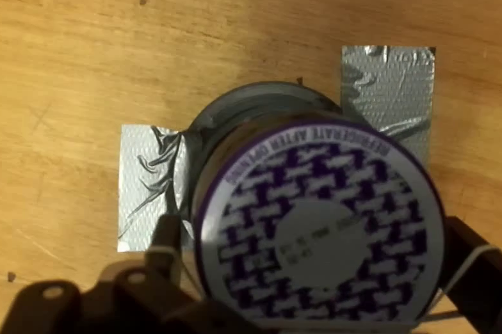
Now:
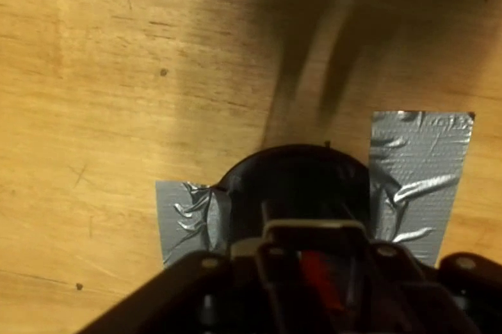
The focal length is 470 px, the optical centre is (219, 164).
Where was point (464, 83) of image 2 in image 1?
[421, 17]
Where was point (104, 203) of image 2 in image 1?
[61, 155]
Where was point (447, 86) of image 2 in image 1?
[406, 20]
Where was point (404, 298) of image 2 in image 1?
on the gripper
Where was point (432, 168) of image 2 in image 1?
[403, 109]
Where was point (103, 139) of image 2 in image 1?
[72, 74]
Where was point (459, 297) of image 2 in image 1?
on the gripper
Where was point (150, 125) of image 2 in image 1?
[124, 59]
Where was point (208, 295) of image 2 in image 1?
on the gripper
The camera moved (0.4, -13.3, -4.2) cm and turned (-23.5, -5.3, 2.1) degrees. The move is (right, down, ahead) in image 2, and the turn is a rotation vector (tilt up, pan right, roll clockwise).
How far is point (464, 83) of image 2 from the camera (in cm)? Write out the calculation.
Same point in image 1: (421, 17)
Lens distortion: small
With the camera's turn undone = (421, 17) rotated by (23.5, 5.3, -2.1) degrees = (529, -272)
Parallax in y = -272 - 83 = -355 px
Pixels from centre = -272 - 164 = -436 px
Depth = (focal length * move down - pixels from centre * move ahead) / parallax = (470 * (-13.3) - (-436) * (-4.2)) / (-355) = (-6251 - 1831.2) / (-355) = -8082.2 / (-355) = 22.8 cm
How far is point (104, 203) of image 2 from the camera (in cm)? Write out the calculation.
Same point in image 1: (61, 155)
Lens distortion: small
With the camera's turn undone = (61, 155) rotated by (23.5, 5.3, -2.1) degrees = (92, -42)
Parallax in y = -42 - 203 = -245 px
Pixels from centre = -42 - 164 = -206 px
Depth = (focal length * move down - pixels from centre * move ahead) / parallax = (470 * (-13.3) - (-206) * (-4.2)) / (-245) = (-6251 - 865.2) / (-245) = -7116.2 / (-245) = 29.0 cm
